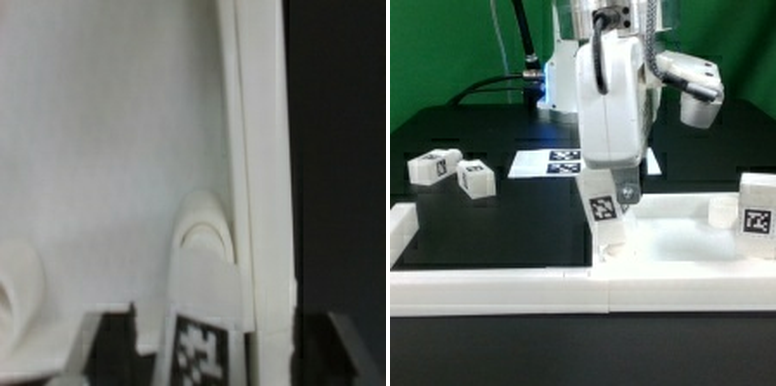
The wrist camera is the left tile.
Q1. Assess if the panel @ (104, 155) is at a larger distance from the camera than the leg @ (204, 259).
A1. Yes

Q2. how far away is the surface at (21, 286) from the camera in this shot
Roughly is fine.
A2. 152 mm

Q3. From where this photo was taken, how far away is the surface at (159, 124)? Roughly is fine.
A3. 154 mm

Q4. Guess how far the surface at (236, 129) is from the lens. Roughly is fine.
A4. 129 mm

